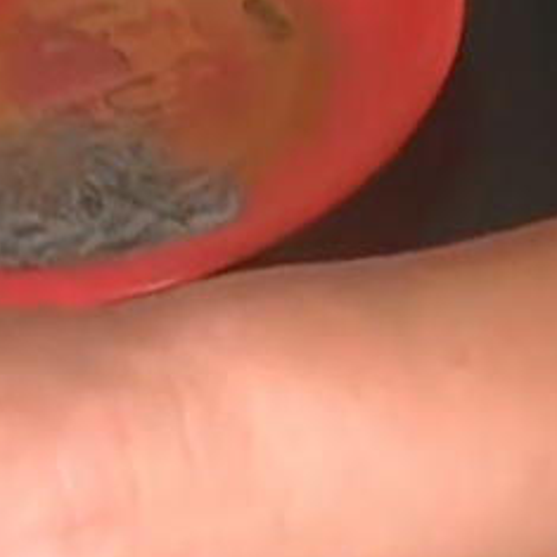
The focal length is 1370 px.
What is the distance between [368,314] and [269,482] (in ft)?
0.121

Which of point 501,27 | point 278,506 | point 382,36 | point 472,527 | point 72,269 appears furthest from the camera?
point 501,27

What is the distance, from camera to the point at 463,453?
255 millimetres

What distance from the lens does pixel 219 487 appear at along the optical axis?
23.6 centimetres

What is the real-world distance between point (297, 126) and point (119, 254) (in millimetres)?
79

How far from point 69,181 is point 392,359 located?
7.74 inches

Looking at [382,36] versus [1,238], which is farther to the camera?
[382,36]

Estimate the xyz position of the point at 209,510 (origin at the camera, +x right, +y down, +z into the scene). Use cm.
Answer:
(-1.2, 4.0, 23.8)

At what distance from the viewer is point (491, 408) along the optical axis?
257mm

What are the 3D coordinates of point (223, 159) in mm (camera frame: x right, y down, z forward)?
(-17, -36, 425)

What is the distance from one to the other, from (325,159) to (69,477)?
7.53 inches

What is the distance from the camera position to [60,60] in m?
0.467

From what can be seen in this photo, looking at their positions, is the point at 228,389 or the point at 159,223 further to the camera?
the point at 159,223

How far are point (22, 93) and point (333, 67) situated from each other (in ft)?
0.336

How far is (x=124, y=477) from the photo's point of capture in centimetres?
22.6

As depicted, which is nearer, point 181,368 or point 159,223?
point 181,368

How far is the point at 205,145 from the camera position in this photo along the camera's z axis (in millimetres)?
428

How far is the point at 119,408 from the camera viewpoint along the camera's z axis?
22.3 cm

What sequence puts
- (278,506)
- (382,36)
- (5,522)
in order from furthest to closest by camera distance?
(382,36)
(278,506)
(5,522)

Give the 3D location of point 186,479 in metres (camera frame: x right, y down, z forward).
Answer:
(-0.016, 0.034, 0.232)

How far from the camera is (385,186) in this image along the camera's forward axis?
74.4 centimetres

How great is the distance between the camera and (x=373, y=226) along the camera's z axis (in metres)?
0.761

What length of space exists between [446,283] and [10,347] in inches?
3.42
